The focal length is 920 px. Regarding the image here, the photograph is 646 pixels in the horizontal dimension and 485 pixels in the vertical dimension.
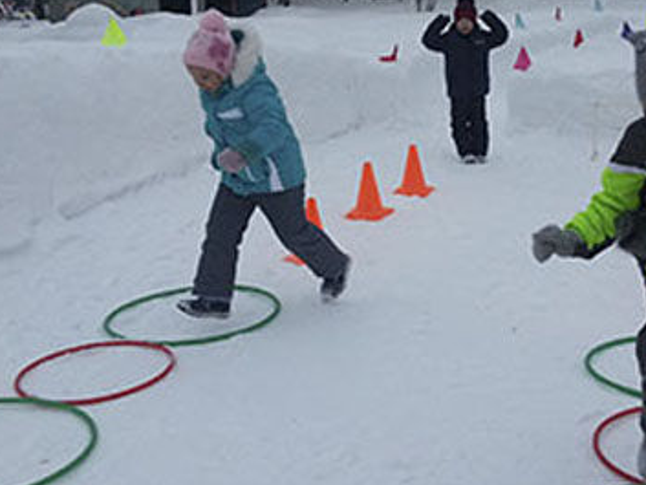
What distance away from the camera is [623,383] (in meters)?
4.29

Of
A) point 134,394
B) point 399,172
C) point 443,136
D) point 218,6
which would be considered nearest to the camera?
point 134,394

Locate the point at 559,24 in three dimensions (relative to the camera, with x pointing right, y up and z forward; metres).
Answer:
(4.92, 4.55, 19.04)

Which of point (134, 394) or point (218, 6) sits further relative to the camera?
point (218, 6)

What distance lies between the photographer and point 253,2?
27081mm

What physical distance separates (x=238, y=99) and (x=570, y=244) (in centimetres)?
253

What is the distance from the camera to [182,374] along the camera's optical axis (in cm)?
477

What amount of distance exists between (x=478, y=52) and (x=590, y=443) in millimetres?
6477

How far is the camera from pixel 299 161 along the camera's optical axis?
5.29 metres

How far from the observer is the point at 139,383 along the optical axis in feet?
15.4

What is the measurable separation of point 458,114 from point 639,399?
580cm

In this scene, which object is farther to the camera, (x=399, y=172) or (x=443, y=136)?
(x=443, y=136)

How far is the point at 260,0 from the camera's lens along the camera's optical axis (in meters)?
27.5

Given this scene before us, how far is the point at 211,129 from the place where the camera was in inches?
206

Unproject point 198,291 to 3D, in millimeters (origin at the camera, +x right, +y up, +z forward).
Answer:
(-712, -286, 5427)

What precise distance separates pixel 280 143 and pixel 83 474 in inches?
81.9

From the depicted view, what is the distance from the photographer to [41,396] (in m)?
4.64

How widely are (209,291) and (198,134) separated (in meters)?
4.42

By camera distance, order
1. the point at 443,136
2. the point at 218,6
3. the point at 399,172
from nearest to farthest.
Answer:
the point at 399,172
the point at 443,136
the point at 218,6

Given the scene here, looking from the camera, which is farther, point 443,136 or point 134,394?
point 443,136

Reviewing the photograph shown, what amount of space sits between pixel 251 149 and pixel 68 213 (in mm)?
3062

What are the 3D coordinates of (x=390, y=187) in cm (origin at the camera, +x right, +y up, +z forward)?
(63, 51, 856)

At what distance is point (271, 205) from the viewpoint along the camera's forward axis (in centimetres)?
527
